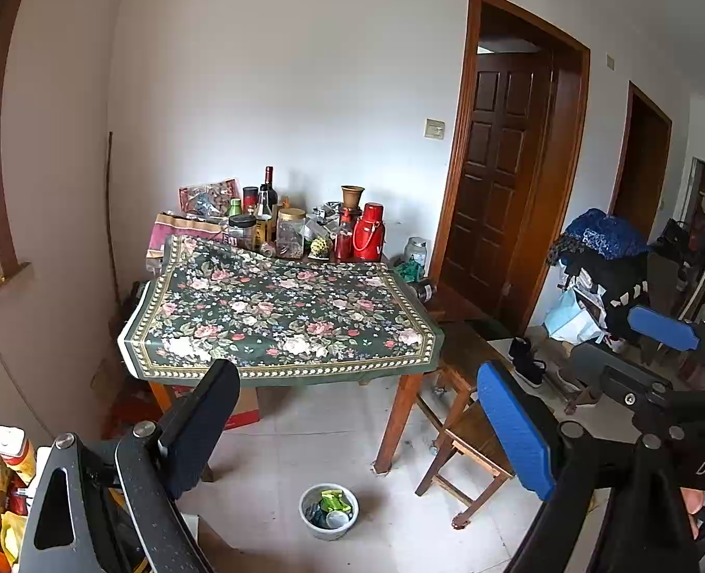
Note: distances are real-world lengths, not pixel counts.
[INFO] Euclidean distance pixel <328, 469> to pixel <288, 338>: 29.0 inches
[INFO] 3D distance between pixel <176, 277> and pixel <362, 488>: 38.5 inches
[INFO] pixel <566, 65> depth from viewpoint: 47.8 inches
